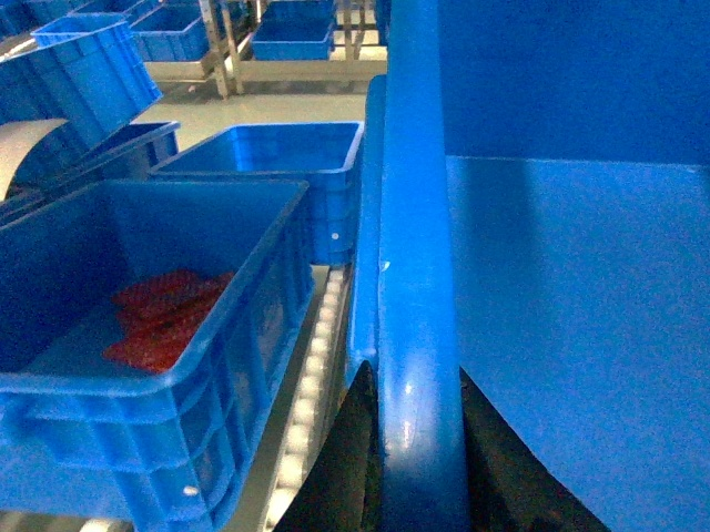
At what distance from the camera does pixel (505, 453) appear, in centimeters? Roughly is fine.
7
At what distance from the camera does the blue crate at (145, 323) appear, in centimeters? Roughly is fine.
55
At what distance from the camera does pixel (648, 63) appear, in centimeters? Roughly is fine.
27
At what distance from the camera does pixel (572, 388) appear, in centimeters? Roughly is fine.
23
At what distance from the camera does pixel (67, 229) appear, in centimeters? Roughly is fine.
60
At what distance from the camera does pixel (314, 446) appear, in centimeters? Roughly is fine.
44
